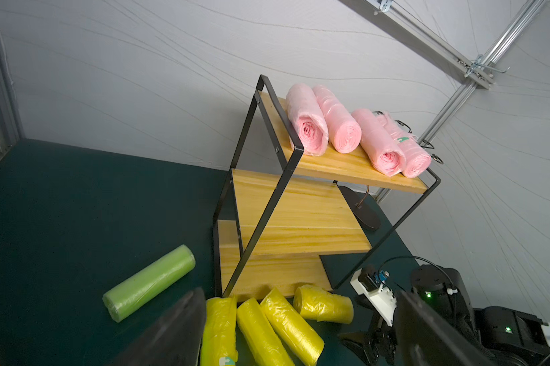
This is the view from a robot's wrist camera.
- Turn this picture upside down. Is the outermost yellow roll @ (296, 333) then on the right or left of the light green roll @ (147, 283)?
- Left.
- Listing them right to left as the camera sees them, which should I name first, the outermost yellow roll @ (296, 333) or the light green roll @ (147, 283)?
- The outermost yellow roll.
